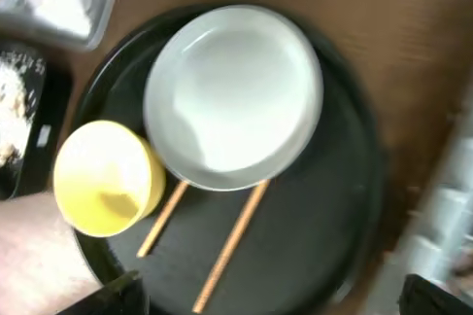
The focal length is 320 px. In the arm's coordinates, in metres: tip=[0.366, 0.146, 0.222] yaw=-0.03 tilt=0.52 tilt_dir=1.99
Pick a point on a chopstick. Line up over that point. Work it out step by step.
Chopstick: at (243, 220)
Spot straight below the gripper: (327, 217)
Error right in the image ~ -0.089 m
Error up in the image ~ -0.006 m
Image right, in the arm's axes = (cos(yaw), sin(yaw)) = (cos(-0.03), sin(-0.03)) = (1.000, -0.030)
Image up, in the arm's axes = (-sin(yaw), cos(yaw)) = (0.030, 1.000)
Move = error right * image right + error up * image up = -0.089 * (1.000, -0.030) + (-0.006) * (0.030, 1.000) = (-0.089, -0.003) m
Goal = tip + move = (0.366, 0.146) + (-0.089, -0.003) = (0.277, 0.143) m
Distance to move = sqrt((-0.089)**2 + (-0.003)**2) = 0.089 m
Already lined up (within 0.02 m)? 0.089 >= 0.02, so no
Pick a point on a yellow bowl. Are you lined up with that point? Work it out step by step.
Yellow bowl: at (110, 171)
Spot straight below the gripper: (327, 217)
Error right in the image ~ -0.255 m
Error up in the image ~ 0.047 m
Image right, in the arm's axes = (cos(yaw), sin(yaw)) = (cos(-0.03), sin(-0.03)) = (1.000, -0.030)
Image up, in the arm's axes = (-sin(yaw), cos(yaw)) = (0.030, 1.000)
Move = error right * image right + error up * image up = -0.255 * (1.000, -0.030) + 0.047 * (0.030, 1.000) = (-0.254, 0.055) m
Goal = tip + move = (0.366, 0.146) + (-0.254, 0.055) = (0.112, 0.201) m
Distance to move = sqrt((-0.254)**2 + 0.055**2) = 0.260 m
Lined up (within 0.02 m)? 0.260 >= 0.02, so no
